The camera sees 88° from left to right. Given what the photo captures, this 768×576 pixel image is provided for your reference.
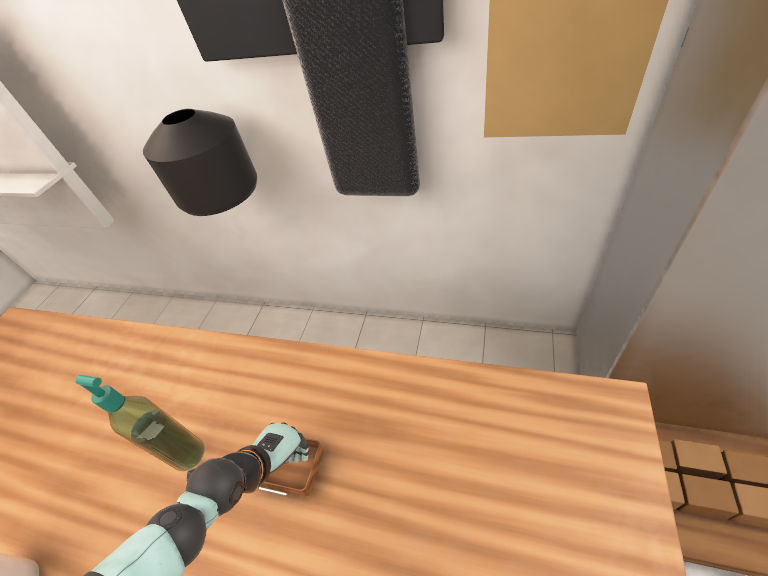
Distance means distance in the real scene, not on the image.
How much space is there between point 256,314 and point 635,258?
1769 mm

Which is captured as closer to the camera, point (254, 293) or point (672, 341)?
point (672, 341)

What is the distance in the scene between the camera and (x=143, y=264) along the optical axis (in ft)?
7.275

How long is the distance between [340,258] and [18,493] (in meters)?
1.253

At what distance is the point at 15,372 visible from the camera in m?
1.146

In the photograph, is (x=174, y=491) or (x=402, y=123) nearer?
(x=174, y=491)

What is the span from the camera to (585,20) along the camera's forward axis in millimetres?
954

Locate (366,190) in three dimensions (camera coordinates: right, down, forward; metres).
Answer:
(-0.058, -0.326, 1.332)

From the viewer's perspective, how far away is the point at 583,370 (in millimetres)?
1624

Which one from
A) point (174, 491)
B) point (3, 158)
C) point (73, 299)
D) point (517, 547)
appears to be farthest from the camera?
point (73, 299)

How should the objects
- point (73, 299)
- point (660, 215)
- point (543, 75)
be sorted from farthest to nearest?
1. point (73, 299)
2. point (543, 75)
3. point (660, 215)

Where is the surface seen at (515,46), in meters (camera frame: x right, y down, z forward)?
(0.338, -0.622, 1.027)

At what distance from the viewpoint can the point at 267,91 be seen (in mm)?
1274

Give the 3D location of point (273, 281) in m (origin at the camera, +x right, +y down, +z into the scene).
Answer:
(-0.571, -0.034, 2.060)

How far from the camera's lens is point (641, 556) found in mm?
668

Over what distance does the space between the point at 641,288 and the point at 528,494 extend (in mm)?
654

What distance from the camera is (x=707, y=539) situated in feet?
3.979

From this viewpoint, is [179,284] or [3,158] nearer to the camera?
[3,158]

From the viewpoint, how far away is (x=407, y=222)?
61.24 inches

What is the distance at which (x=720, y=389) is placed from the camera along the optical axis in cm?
122.6

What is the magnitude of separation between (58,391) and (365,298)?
122.8 cm

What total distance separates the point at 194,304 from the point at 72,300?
34.03 inches

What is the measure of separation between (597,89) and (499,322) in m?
1.086
